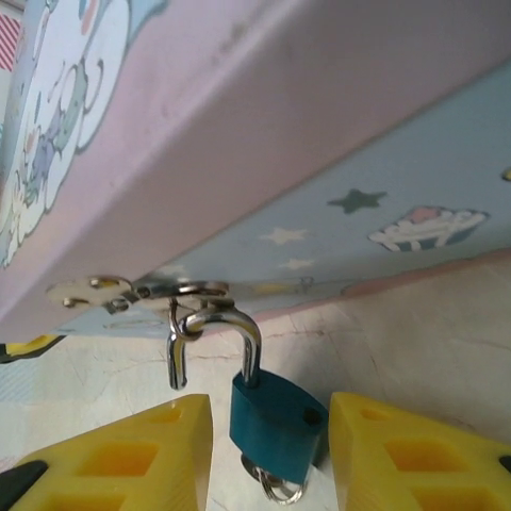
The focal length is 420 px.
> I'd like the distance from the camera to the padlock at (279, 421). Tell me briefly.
Somewhere near 9.7 centimeters.
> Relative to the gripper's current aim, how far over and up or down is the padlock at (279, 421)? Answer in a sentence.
Translate 0.2 centimeters right and 0.5 centimeters down.
